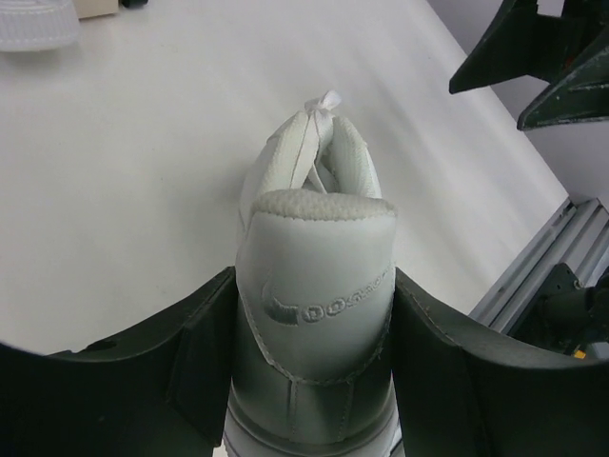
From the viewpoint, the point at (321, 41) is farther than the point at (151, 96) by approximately 134 millimetres.
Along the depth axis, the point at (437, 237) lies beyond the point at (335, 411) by 323 millimetres.
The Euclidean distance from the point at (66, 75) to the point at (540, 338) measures 567 millimetres.
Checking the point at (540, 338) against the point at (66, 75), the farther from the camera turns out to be the point at (540, 338).
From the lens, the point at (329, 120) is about 175 millimetres away.
